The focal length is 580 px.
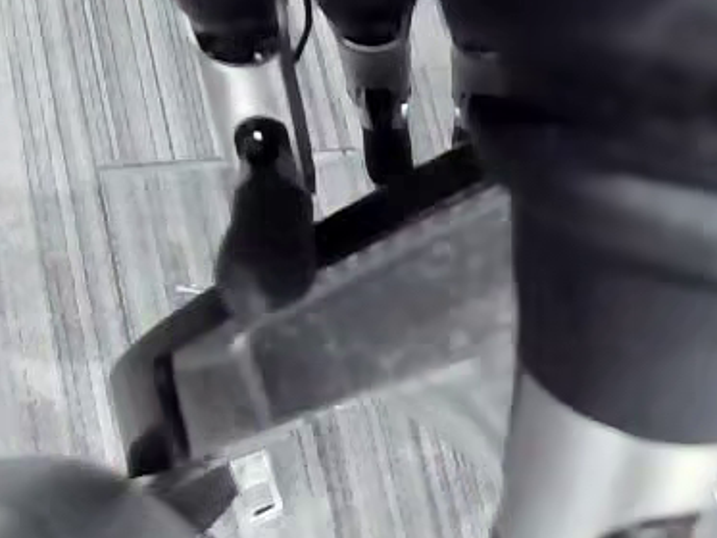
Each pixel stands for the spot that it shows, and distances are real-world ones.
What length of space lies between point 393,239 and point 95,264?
1.676ft

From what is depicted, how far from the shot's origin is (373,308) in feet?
0.44

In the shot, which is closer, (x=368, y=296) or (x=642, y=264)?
(x=642, y=264)

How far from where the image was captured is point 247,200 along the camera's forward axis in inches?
5.36

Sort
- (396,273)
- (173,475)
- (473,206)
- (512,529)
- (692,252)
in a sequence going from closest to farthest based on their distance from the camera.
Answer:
(692,252), (512,529), (473,206), (396,273), (173,475)

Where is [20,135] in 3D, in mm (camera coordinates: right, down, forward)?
(-300, -121, 587)

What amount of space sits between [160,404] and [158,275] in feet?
1.40

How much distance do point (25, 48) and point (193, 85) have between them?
0.14 meters

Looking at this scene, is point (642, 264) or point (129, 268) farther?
point (129, 268)

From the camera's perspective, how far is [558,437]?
0.07m

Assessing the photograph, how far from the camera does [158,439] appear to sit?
0.608 feet

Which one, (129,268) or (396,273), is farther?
(129,268)

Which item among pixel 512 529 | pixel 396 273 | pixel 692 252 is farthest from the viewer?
pixel 396 273

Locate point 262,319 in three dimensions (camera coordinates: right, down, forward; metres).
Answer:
(-0.023, 0.012, 0.146)

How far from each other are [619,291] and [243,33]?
0.323ft

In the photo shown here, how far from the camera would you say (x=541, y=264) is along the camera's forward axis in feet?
0.20

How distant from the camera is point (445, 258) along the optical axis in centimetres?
12.3

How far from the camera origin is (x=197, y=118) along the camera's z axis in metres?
0.63

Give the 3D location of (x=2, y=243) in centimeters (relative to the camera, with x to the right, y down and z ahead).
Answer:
(-30.1, -2.3, 56.4)

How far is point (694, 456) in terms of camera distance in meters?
0.06

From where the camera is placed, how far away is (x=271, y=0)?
0.10 metres

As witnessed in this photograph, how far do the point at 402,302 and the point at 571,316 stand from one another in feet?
0.24

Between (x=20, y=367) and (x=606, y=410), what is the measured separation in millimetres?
577
